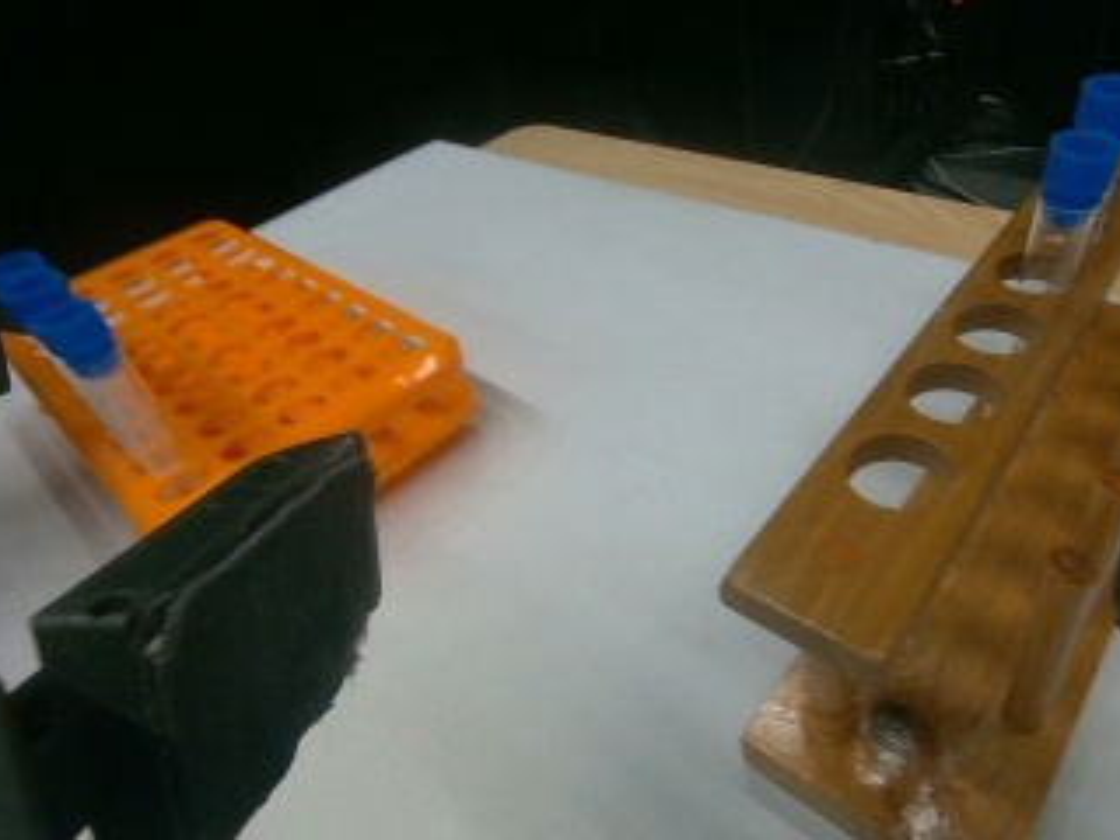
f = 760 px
### Using clock directions with 12 straight ahead, is the blue cap seen at column 1083, row 159 nearer 9 o'clock or 3 o'clock for someone behind the camera facing the same way?
3 o'clock

### Reading the photo row by row from the bottom, which of the blue-capped tube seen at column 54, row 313 or the blue cap seen at column 1083, row 159 would you reach first?
the blue-capped tube

### Suppose the blue cap seen at column 1083, row 159 leans over sideways onto the blue-capped tube. Which side of the blue cap seen at column 1083, row 159 should be propped, right or left, camera's view?
left

